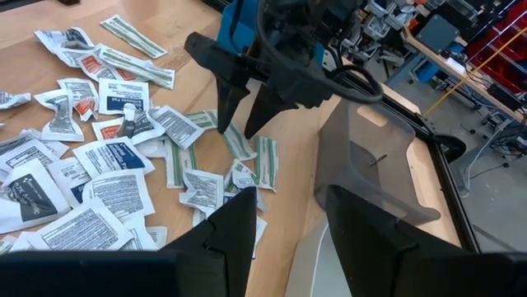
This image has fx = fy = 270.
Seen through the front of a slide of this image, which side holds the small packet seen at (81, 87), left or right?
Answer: Left.
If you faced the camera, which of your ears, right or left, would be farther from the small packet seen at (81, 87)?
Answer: Left.
